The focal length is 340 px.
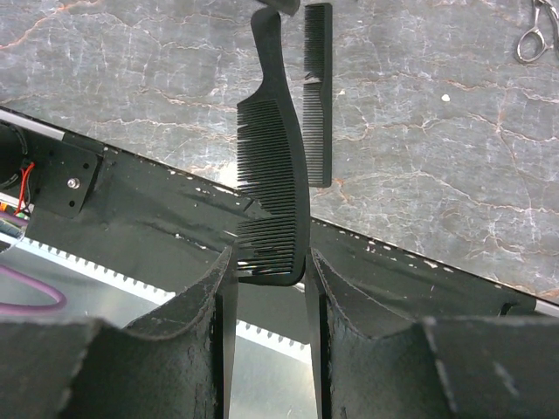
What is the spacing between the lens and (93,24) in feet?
1.171

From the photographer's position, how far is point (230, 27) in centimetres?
34.5

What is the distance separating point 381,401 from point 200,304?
5.0 cm

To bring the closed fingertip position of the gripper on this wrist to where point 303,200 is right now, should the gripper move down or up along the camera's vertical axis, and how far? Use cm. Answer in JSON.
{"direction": "up", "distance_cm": 2.5}

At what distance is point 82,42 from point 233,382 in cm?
38.1

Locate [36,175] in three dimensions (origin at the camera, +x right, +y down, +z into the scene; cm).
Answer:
(-24.4, -3.5, 34.2)

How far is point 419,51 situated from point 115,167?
323 mm

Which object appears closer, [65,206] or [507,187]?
[507,187]

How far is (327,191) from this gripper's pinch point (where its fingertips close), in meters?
0.190

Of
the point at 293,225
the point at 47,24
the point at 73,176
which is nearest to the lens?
the point at 293,225

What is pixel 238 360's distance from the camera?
324mm

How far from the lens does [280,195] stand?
0.514 ft

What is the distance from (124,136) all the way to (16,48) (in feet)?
0.519

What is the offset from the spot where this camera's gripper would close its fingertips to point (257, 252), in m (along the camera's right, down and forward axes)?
(-0.007, -0.002, 0.004)

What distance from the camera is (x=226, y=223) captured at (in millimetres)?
333

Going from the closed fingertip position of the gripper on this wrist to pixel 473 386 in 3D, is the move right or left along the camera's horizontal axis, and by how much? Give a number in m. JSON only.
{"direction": "right", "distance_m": 0.021}

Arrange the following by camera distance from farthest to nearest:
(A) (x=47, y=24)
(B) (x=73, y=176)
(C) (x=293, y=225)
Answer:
(A) (x=47, y=24) → (B) (x=73, y=176) → (C) (x=293, y=225)

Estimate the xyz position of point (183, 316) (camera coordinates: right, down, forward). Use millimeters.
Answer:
(-22, 25, 79)

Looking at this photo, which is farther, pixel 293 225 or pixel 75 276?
pixel 75 276

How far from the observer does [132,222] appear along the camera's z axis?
0.339 metres

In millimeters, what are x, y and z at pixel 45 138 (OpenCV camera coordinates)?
(-236, -73, 344)

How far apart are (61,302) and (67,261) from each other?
0.042 meters

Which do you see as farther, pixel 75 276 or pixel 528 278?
pixel 75 276

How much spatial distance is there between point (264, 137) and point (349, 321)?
10.9cm

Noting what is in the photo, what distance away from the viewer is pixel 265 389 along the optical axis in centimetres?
32.0

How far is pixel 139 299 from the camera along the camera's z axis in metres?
0.334

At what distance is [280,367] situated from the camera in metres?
0.321
